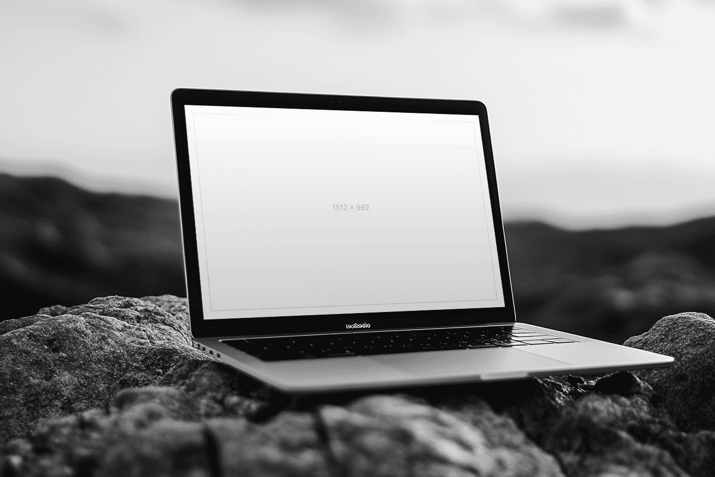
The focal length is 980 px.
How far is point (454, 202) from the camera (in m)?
0.87
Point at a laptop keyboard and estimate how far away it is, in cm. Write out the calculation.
Location: (389, 343)
Edge pixels: (226, 343), (572, 339)
Size in pixels = √((572 − 226)² + (343 − 339)²) = 346 px
True size ≈ 27.0 cm
Distance from the camera = focal length × true size ÷ size in pixels = 980 × 27.0 ÷ 346 = 76.5 cm
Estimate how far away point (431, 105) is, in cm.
89.1
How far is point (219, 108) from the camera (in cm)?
82.7
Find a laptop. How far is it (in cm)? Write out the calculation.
Location: (354, 246)
Edge pixels: (179, 156), (668, 364)
Size in pixels = √((668 − 179)² + (364 − 156)²) = 531 px
True size ≈ 44.6 cm
Distance from the camera = focal length × true size ÷ size in pixels = 980 × 44.6 ÷ 531 = 82.3 cm
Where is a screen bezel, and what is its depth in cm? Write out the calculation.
Location: (325, 320)
Edge pixels: (180, 179), (505, 265)
Size in pixels = √((505 − 180)² + (265 − 179)²) = 336 px
True size ≈ 28.4 cm
Distance from the camera = focal length × true size ÷ size in pixels = 980 × 28.4 ÷ 336 = 82.8 cm
